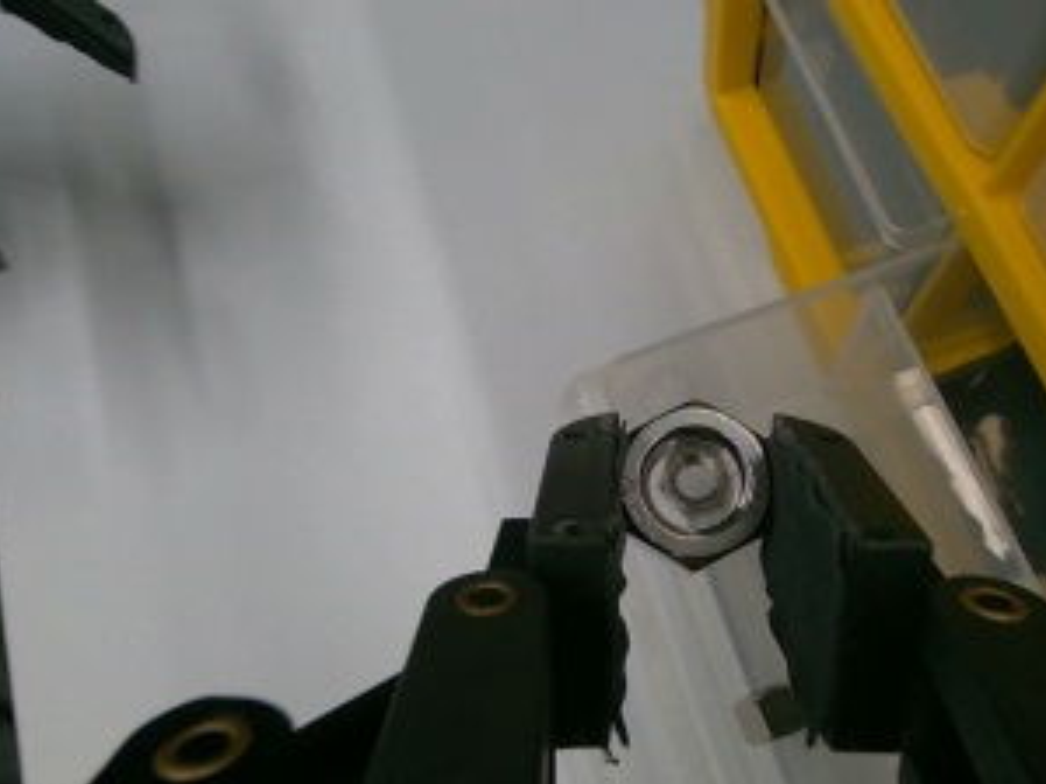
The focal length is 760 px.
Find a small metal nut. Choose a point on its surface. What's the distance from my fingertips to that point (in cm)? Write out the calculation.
Where the fingertips would meet: at (678, 464), depth ≈ 11.2 cm
Small metal nut: at (694, 456), depth ≈ 9.6 cm
Ahead = object depth − fingertip depth = 9.6 − 11.2 = -1.6 cm
Right of the fingertips ≈ 0.1 cm
Down from the fingertips ≈ -0.2 cm
Distance = √(ahead² + right² + down²) = √((-1.6)² + 0.1² + (-0.2)²) = 1.6 cm
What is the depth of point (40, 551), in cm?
27.9
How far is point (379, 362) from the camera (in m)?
0.293
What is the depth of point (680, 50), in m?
0.329
